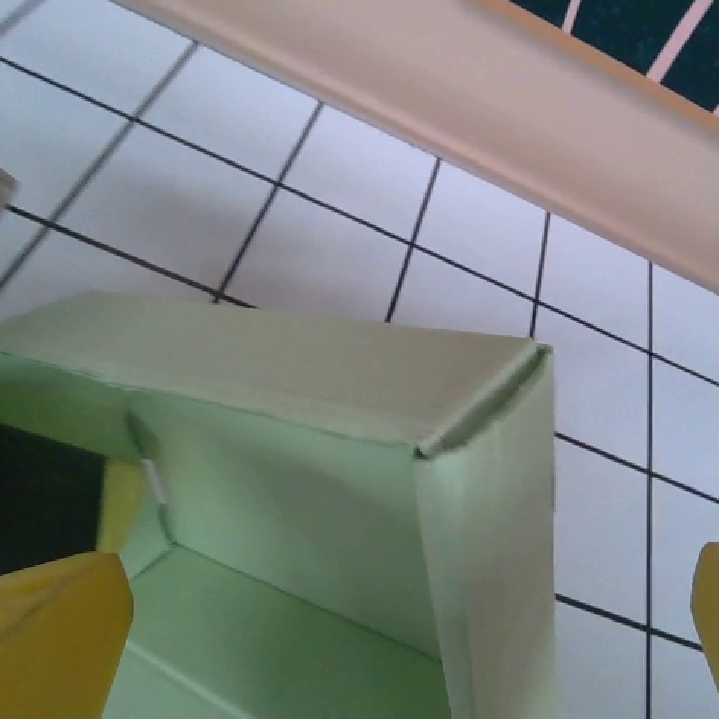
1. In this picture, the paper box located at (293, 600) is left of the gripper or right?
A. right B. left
B
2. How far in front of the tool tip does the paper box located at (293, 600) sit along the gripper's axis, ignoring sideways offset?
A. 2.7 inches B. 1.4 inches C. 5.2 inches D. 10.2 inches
A
